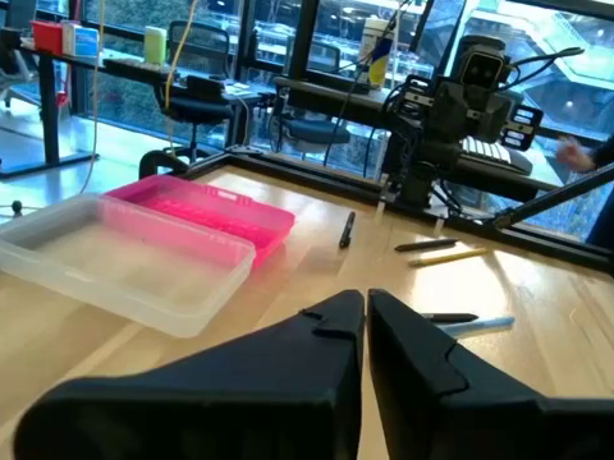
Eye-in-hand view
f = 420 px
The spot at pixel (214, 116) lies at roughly 2.1 metres from the camera.
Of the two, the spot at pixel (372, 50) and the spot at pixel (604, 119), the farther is the spot at pixel (604, 119).
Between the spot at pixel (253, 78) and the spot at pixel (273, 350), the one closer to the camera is the spot at pixel (273, 350).
